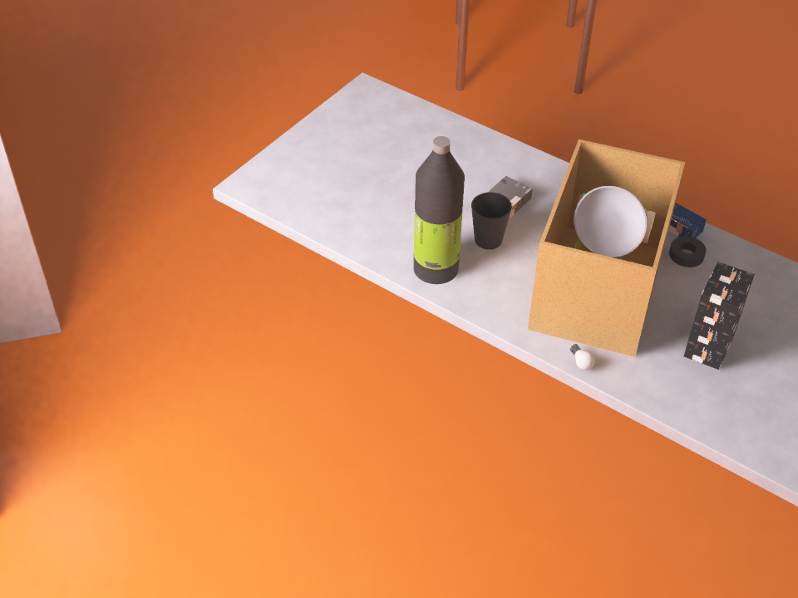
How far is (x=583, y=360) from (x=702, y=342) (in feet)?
0.696

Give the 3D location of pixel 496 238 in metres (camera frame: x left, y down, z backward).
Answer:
(-0.191, -0.118, -2.209)

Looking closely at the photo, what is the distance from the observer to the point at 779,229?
10.460ft

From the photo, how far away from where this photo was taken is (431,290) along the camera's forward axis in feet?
7.066

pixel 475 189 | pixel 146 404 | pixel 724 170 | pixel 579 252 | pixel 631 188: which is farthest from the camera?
pixel 724 170

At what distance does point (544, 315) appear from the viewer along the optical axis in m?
2.045

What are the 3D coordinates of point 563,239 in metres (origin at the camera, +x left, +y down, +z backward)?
(-0.325, -0.118, -2.240)

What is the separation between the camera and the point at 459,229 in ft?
6.865

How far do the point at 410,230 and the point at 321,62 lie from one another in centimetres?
162.0

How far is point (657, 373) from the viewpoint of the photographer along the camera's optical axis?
6.614 feet

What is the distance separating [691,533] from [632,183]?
2.771 ft

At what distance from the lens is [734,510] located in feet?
8.350

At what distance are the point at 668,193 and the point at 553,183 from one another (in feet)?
1.000

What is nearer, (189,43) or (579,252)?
(579,252)

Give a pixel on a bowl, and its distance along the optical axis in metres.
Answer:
(610, 221), 2.053 metres

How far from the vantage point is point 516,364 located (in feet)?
9.309

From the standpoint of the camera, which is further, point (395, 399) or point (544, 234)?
point (395, 399)

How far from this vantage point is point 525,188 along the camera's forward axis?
7.600 ft

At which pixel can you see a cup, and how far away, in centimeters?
(490, 218), 215.8 centimeters
